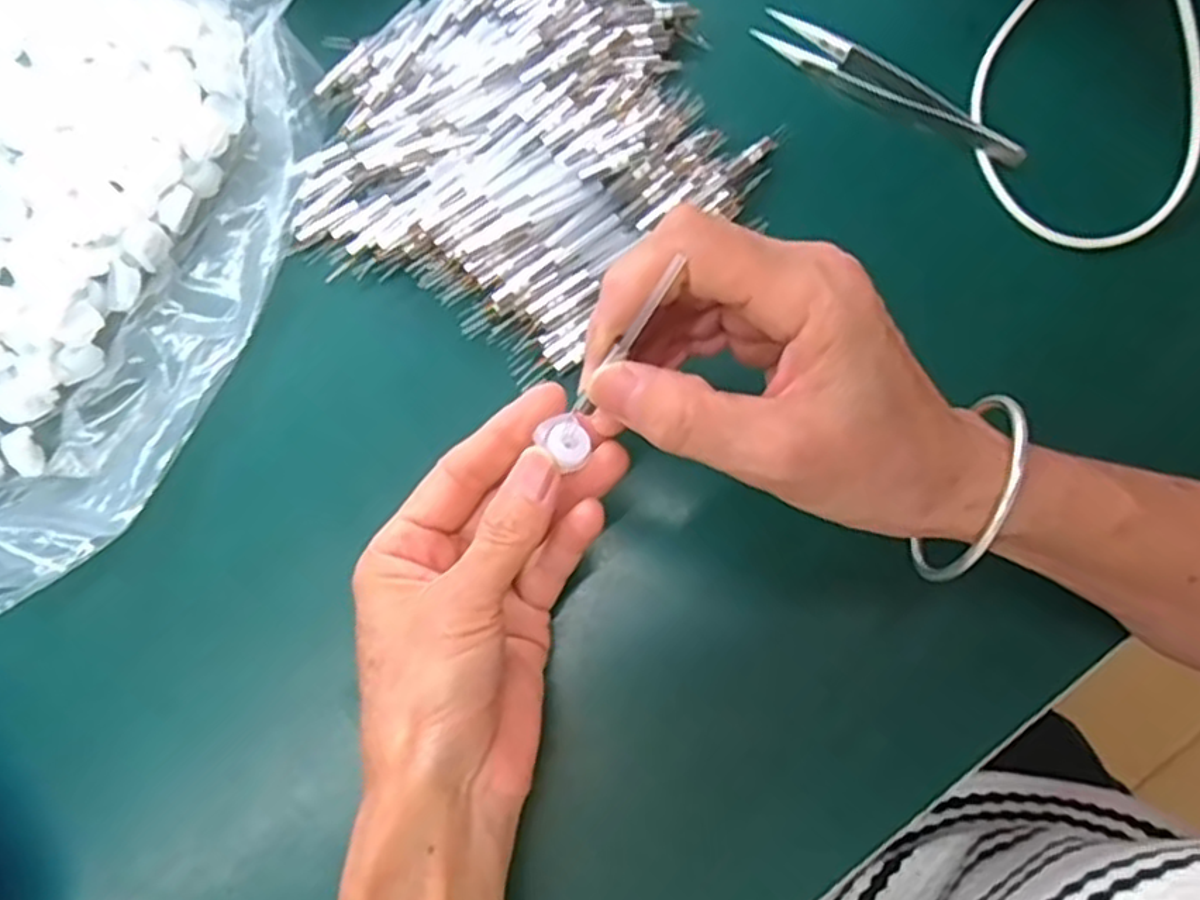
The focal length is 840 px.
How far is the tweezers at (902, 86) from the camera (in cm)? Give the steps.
Opposite edges: (767, 14), (1025, 154)
Real size across the view ≈ 12.6 cm
Size in pixels = √((1025 − 767)² + (154 − 14)²) = 294 px
Depth = focal length × real size ÷ size in pixels = 840 × 12.6 ÷ 294 = 36.0 cm
